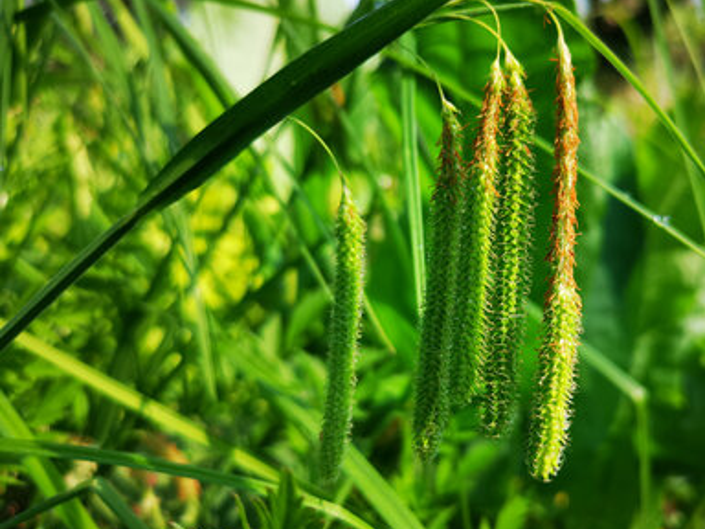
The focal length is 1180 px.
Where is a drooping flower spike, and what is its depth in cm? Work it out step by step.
Pixel: (559, 291)
Edges: (548, 478), (562, 37)
Apparent size = √((562 − 548)² + (478 − 37)²) = 441 px
Real size ≈ 5.8 cm
Distance from the camera = focal length × real size ÷ apparent size = 1180 × 5.8 ÷ 441 = 15.5 cm
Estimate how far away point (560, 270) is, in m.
0.15
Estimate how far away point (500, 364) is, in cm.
16.0
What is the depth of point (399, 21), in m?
0.14
